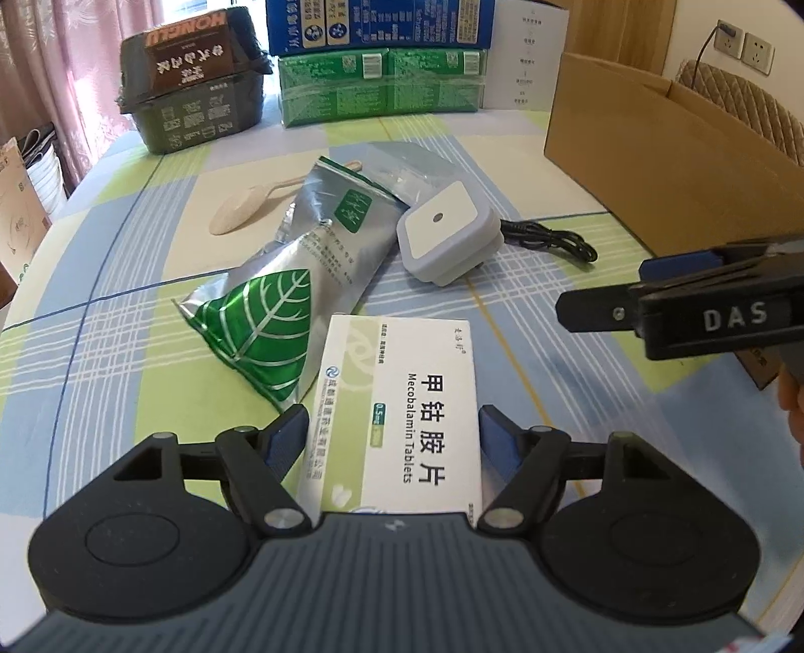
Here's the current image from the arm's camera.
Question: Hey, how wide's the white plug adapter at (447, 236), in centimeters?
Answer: 6 centimeters

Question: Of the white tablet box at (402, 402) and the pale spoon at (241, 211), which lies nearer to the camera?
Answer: the white tablet box

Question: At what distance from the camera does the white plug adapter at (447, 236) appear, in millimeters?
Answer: 210 millimeters

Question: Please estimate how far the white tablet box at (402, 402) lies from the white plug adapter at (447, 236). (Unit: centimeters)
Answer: 11 centimeters

